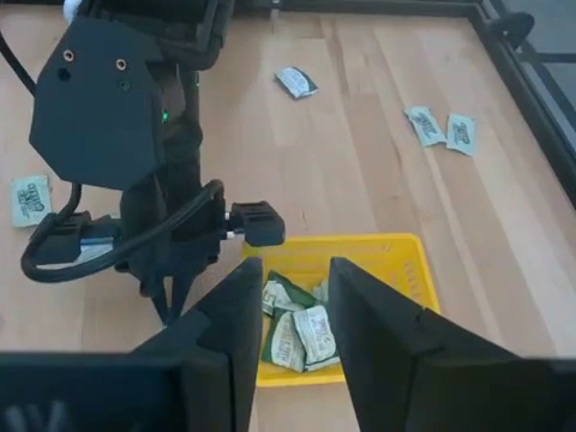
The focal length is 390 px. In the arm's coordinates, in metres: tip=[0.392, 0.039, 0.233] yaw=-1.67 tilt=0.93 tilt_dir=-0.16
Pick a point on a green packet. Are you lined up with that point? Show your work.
Green packet: pixel (283, 352)
Where the gripper would land if it went straight down: (246, 396)
Gap right in the picture: about 0.030 m
Gap up in the picture: about 0.033 m
Picture right, in the arm's axes = (cos(yaw), sin(yaw)) = (cos(-1.67), sin(-1.67)) = (-0.099, -0.995)
Picture up, in the arm's axes = (-sin(yaw), cos(yaw)) = (0.995, -0.099)
Move = gap right * picture right + gap up * picture up = 0.030 * (-0.099, -0.995) + 0.033 * (0.995, -0.099) = (0.030, -0.033) m
Goal = tip + move = (0.392, 0.039) + (0.030, -0.033) = (0.422, 0.006) m
Length of the move = sqrt(0.030^2 + (-0.033)^2) = 0.045 m
Lined up (within 0.02 m)? 0.045 >= 0.02, so no
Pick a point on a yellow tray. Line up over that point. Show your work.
Yellow tray: pixel (387, 253)
Where the gripper would land if it went straight down: (246, 396)
Gap right in the picture: about 0.122 m
Gap up in the picture: about 0.114 m
Picture right, in the arm's axes = (cos(yaw), sin(yaw)) = (cos(-1.67), sin(-1.67)) = (-0.099, -0.995)
Picture up, in the arm's axes = (-sin(yaw), cos(yaw)) = (0.995, -0.099)
Move = gap right * picture right + gap up * picture up = 0.122 * (-0.099, -0.995) + 0.114 * (0.995, -0.099) = (0.101, -0.133) m
Goal = tip + move = (0.392, 0.039) + (0.101, -0.133) = (0.493, -0.094) m
Length of the move = sqrt(0.101^2 + (-0.133)^2) = 0.167 m
Already lined up (within 0.02 m)? 0.167 >= 0.02, so no
